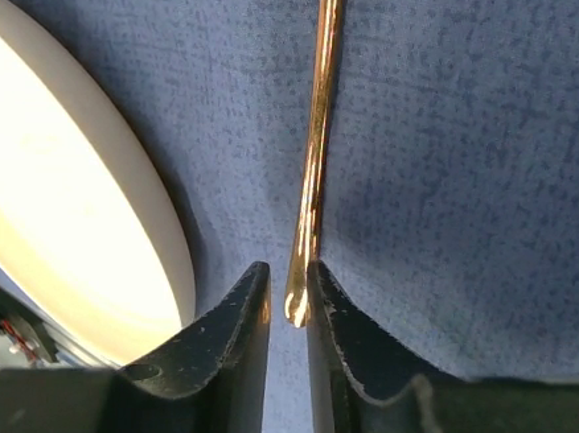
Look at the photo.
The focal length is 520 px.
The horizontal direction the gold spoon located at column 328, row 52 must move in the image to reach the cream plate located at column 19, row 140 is left.
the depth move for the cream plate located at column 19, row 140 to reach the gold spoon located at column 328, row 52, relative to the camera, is closer
